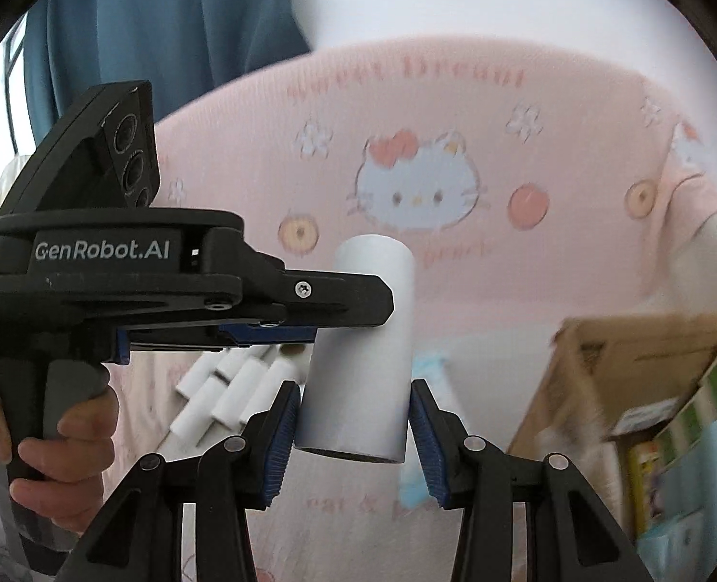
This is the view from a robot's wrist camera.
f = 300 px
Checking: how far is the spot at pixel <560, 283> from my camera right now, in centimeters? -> Approximately 38.0 cm
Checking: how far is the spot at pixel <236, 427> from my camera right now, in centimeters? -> Approximately 27.8 cm
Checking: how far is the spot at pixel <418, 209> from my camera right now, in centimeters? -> Approximately 43.3 cm
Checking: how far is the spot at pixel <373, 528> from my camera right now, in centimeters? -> Approximately 19.9 cm
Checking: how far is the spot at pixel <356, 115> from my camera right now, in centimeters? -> Approximately 37.2 cm
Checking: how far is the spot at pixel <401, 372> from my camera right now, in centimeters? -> Approximately 11.1 cm
